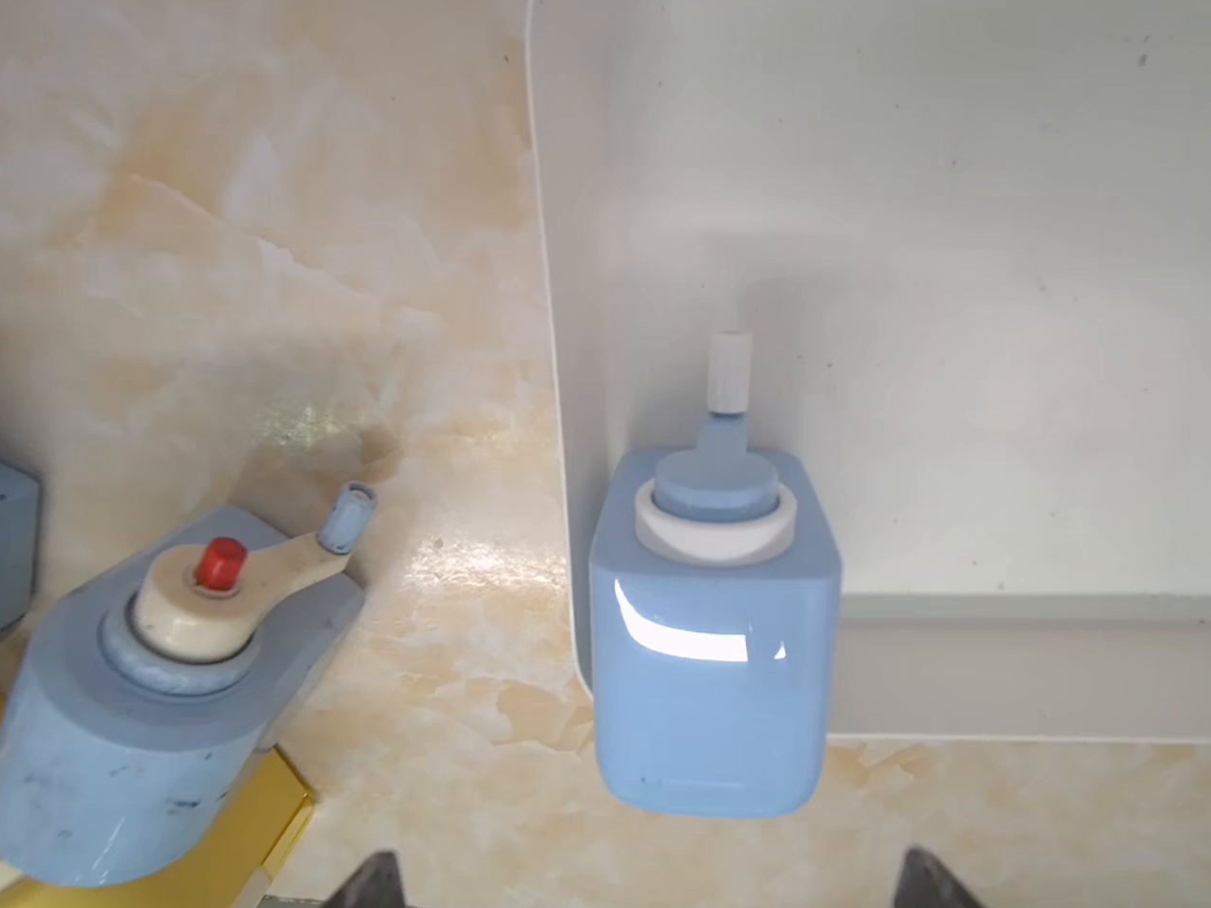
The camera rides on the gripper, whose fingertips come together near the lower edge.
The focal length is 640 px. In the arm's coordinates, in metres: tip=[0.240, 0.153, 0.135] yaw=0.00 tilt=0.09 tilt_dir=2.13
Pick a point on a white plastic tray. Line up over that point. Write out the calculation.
White plastic tray: pixel (1144, 262)
Where the gripper would land: (665, 706)
Gap right in the image ≈ 0.124 m
Gap up in the image ≈ 0.082 m
Image right, in the arm's axes = (cos(yaw), sin(yaw)) = (cos(0.00), sin(0.00)) = (1.000, 0.000)
Image up, in the arm's axes = (-sin(yaw), cos(yaw)) = (0.000, 1.000)
Move = gap right × image right + gap up × image up = 0.124 × (1.000, 0.000) + 0.082 × (0.000, 1.000) = (0.124, 0.082) m
Goal = tip + move = (0.240, 0.153) + (0.124, 0.082) = (0.364, 0.235) m
Length of the move = √(0.124² + 0.082²) = 0.149 m
Lined up already (within 0.02 m)? 0.149 ≥ 0.02, so no
